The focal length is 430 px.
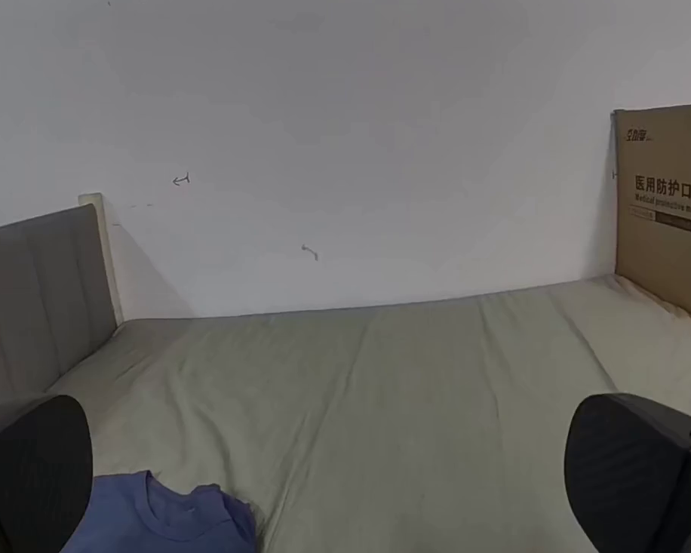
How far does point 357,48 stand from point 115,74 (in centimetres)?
67.8

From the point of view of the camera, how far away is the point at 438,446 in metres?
0.594

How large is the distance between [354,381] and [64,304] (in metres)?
0.683

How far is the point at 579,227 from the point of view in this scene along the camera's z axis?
1.149 meters

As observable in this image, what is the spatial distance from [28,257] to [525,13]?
54.43 inches

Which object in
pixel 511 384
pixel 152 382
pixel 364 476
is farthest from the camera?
pixel 152 382

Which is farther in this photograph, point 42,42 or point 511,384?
point 42,42

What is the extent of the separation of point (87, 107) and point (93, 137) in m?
0.091

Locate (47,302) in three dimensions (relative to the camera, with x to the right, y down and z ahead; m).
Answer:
(-0.653, 0.083, 0.807)

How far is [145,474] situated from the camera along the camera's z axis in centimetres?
53.7

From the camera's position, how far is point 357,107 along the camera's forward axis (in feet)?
3.407

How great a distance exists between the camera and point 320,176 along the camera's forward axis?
1.087m

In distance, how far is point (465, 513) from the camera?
465mm

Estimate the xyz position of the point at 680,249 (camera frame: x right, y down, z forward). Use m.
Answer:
(0.830, -0.029, 0.863)

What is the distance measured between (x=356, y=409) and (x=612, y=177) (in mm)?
1009

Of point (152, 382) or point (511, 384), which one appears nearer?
point (511, 384)

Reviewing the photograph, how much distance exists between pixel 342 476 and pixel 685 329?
30.99 inches

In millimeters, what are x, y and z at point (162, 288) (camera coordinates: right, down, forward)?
(-519, 47, 1160)

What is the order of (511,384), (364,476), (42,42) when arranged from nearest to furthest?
(364,476) < (511,384) < (42,42)

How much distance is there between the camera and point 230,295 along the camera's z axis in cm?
117.0

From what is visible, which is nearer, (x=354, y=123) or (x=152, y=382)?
(x=152, y=382)

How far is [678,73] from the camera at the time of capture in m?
1.006

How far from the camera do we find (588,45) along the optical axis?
0.989 metres
